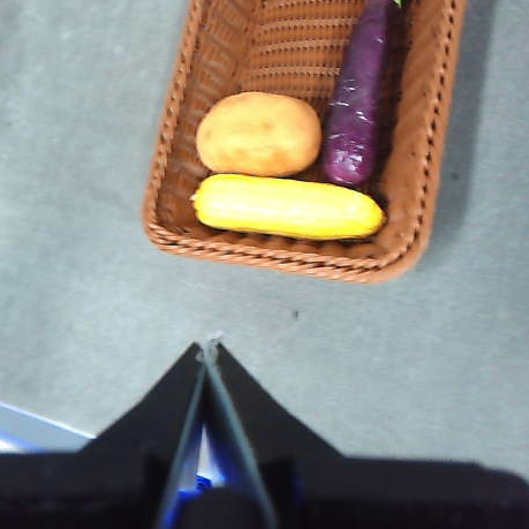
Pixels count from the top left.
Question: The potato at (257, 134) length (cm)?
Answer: My estimate is 9 cm.

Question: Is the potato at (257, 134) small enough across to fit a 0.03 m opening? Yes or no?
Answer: no

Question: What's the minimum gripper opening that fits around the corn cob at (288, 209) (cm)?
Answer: Just about 4 cm.

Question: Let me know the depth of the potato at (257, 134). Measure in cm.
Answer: Around 35 cm.

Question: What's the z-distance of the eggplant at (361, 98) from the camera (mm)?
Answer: Its depth is about 347 mm.

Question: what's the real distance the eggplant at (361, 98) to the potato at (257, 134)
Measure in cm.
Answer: Looks like 7 cm.

